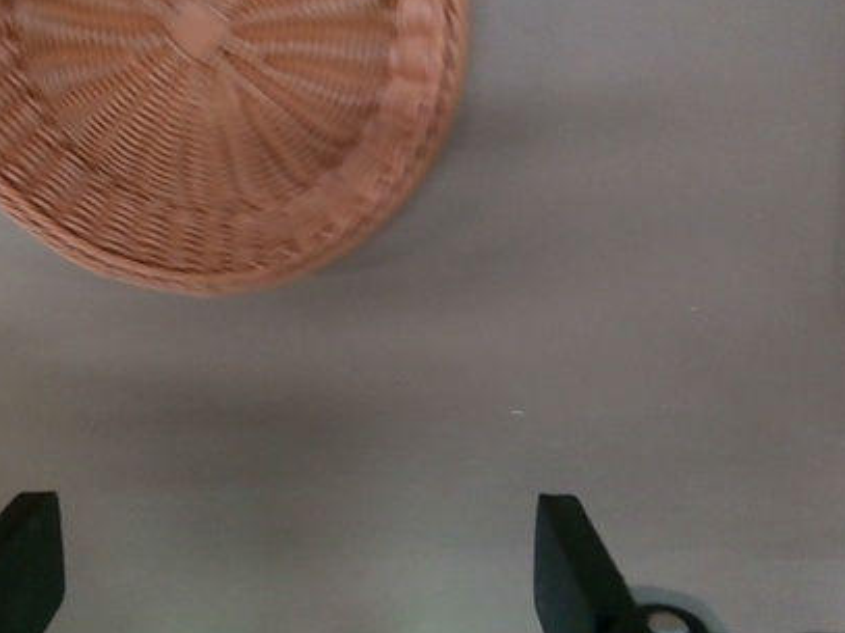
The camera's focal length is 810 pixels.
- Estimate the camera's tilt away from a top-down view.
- 25°
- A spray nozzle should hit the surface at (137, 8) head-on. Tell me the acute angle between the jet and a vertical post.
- 2°
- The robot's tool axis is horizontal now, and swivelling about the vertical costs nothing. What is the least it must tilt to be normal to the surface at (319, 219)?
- 33°
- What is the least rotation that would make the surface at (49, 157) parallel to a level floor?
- 54°
